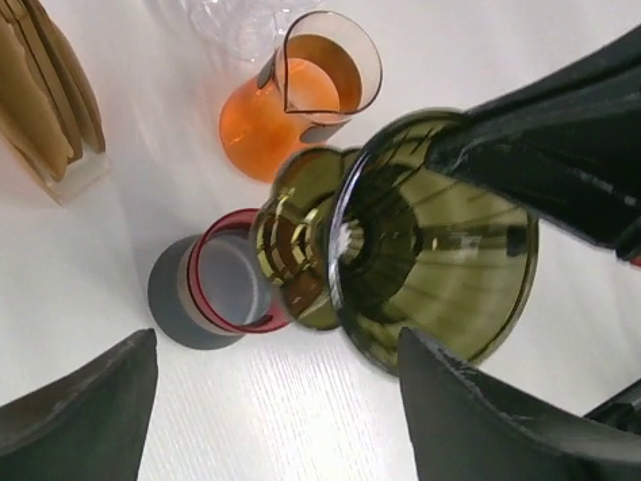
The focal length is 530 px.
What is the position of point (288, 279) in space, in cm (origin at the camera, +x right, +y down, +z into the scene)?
(-1.4, 1.7, 23.2)

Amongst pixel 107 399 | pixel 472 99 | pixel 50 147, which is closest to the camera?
pixel 107 399

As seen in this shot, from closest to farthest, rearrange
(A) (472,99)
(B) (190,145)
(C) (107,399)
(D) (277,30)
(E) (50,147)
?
1. (C) (107,399)
2. (E) (50,147)
3. (B) (190,145)
4. (D) (277,30)
5. (A) (472,99)

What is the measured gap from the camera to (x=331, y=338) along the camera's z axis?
0.453 meters

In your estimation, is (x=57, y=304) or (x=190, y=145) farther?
(x=190, y=145)

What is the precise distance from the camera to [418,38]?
1.838 feet

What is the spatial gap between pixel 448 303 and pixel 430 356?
0.462 ft

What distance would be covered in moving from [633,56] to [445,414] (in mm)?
152

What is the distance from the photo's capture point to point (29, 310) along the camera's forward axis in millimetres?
355

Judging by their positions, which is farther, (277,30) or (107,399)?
(277,30)

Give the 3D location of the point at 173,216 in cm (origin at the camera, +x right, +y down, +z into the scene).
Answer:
(-11.7, -1.9, 41.4)

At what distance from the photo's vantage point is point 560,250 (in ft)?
1.952

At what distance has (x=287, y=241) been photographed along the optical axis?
0.740ft

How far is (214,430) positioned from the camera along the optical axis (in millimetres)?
395

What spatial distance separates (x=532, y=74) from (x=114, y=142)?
1.531ft

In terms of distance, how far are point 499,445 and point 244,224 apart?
25.6cm

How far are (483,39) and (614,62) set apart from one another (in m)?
0.440

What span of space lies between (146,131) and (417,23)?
30.8 centimetres

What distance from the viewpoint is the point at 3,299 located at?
349mm

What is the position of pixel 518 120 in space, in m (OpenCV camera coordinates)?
(0.073, -0.044, 0.205)

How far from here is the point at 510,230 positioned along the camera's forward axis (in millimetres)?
248

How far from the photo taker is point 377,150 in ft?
0.665
